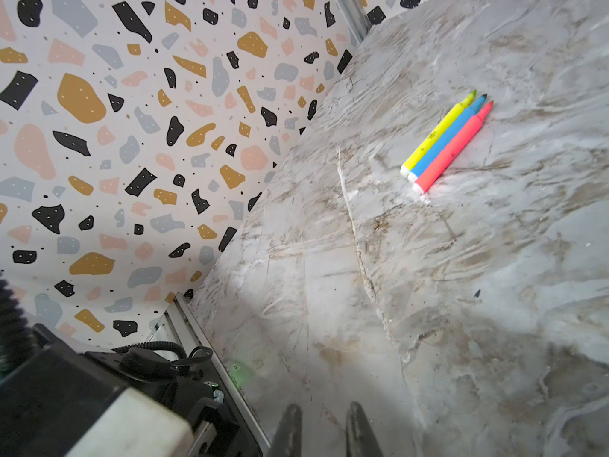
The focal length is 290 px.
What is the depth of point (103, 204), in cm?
50.1
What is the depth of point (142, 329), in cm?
57.7
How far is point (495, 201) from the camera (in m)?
0.262
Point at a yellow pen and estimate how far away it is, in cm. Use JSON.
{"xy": [462, 105], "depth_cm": 33.4}
